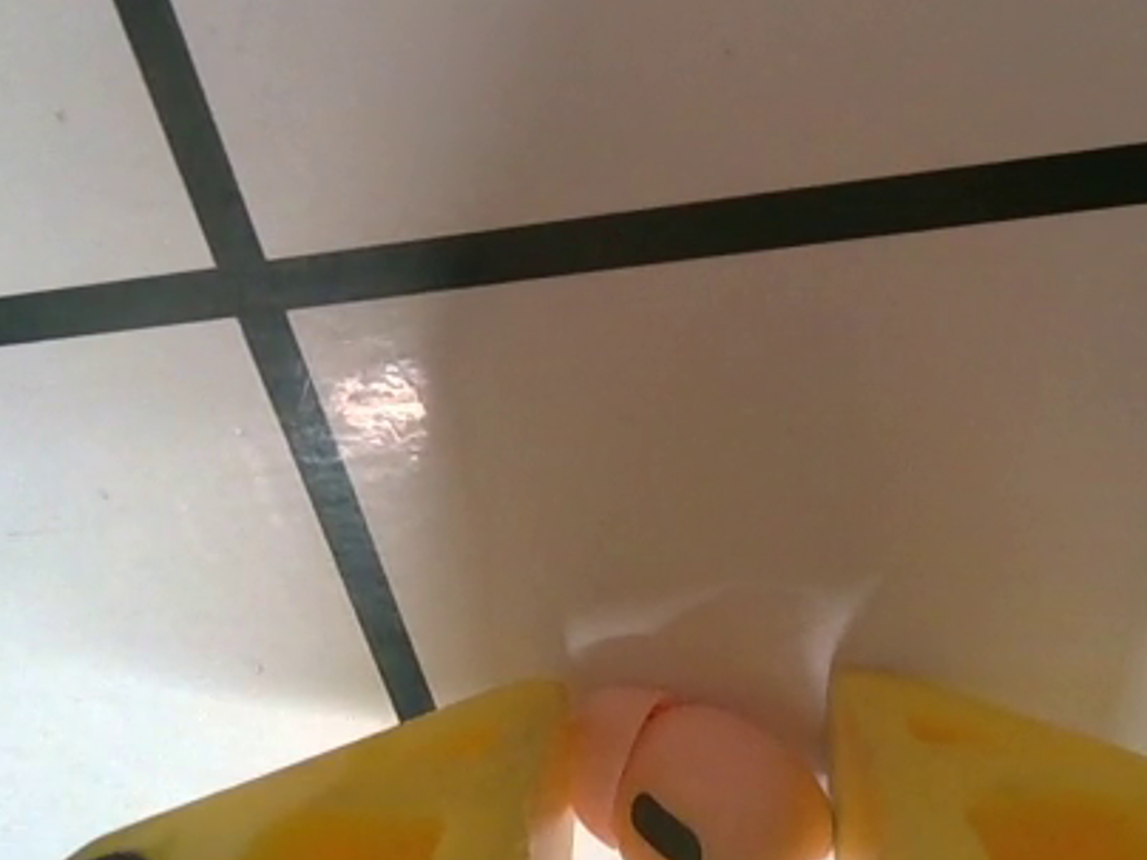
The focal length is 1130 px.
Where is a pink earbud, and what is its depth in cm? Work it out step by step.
Position in the image: (716, 816)
Edge pixels: (623, 854), (771, 735)
Span in the image = √((771 - 623)² + (854 - 735)²) = 190 px
True span ≈ 1.5 cm
Depth = focal length · true span / span in the image = 1130 · 1.5 / 190 = 8.9 cm
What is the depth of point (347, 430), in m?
0.09
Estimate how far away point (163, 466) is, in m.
0.09
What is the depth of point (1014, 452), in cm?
7.9
